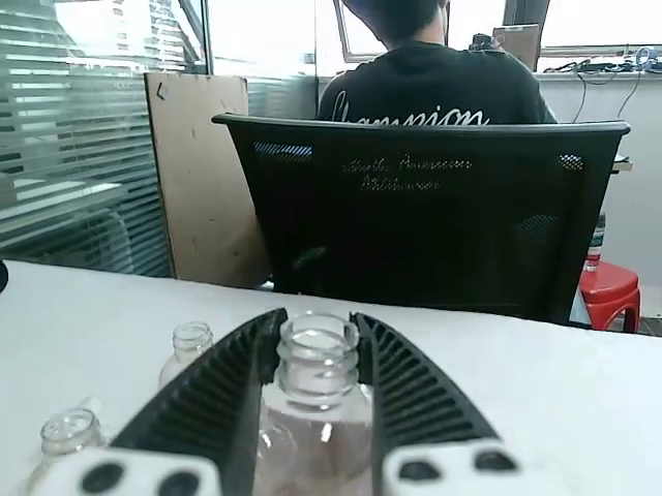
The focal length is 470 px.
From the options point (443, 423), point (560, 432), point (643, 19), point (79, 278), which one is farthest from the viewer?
point (643, 19)

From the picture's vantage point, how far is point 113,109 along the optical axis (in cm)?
95.9

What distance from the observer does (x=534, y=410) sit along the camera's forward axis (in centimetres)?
33.8

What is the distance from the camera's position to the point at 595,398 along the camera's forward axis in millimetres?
347

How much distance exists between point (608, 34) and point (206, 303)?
6.230 feet

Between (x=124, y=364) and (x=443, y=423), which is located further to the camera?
(x=124, y=364)

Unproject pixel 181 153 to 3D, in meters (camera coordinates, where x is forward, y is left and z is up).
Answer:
(0.958, 0.295, 0.180)

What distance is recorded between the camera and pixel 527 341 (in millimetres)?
426

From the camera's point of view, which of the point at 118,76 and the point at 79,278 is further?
the point at 118,76

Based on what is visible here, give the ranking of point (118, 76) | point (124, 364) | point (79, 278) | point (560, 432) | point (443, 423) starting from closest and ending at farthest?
point (443, 423)
point (560, 432)
point (124, 364)
point (79, 278)
point (118, 76)

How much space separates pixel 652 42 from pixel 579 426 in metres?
1.90

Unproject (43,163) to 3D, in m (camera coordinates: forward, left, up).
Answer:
(0.827, 0.495, 0.137)

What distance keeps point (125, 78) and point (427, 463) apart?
1081 mm

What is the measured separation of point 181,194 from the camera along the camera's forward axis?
0.97 m

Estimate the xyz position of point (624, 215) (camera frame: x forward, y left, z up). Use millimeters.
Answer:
(1706, -1081, 95)

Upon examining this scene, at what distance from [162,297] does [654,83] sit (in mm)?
1793

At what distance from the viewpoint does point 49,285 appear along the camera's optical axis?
60.0cm

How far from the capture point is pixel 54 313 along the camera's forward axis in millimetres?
527

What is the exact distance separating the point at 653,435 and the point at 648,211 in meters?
1.67

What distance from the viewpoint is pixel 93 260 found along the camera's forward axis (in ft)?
3.02

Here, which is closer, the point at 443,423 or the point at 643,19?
the point at 443,423

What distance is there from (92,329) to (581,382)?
1.507 feet

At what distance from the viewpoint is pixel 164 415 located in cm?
8.7
